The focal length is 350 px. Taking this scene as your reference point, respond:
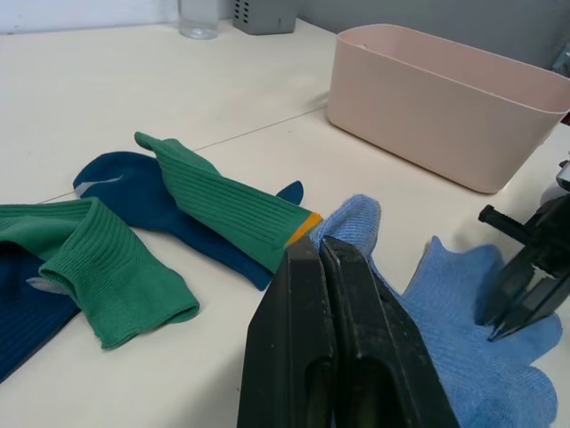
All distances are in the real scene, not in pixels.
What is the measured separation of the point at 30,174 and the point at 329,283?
30.6 cm

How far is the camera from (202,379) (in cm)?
18.3

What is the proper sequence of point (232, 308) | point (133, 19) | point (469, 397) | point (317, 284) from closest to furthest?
point (317, 284), point (469, 397), point (232, 308), point (133, 19)

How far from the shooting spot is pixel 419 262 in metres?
0.271

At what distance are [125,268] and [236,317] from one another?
7.4 centimetres

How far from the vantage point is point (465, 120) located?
33.4 centimetres

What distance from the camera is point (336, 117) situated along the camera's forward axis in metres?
0.422

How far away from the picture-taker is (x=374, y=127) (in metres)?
0.398

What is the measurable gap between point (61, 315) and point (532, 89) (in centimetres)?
51.2

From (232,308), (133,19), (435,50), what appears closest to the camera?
(232,308)

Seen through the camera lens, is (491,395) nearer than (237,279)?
Yes

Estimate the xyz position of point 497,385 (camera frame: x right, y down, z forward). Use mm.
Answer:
(112, 92, 186)

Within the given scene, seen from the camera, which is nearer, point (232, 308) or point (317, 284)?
point (317, 284)

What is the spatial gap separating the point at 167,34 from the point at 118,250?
1.751 feet

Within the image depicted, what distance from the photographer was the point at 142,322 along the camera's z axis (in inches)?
7.67

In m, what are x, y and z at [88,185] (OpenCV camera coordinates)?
(-0.153, -0.021, 0.271)

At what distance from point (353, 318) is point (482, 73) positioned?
487mm

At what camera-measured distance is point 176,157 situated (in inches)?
10.11

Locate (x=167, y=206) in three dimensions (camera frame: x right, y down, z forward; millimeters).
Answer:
(-89, -4, 266)

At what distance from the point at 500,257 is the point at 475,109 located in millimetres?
138

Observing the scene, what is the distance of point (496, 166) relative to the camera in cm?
34.5

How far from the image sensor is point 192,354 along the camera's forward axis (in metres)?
0.193

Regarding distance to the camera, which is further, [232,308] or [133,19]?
[133,19]
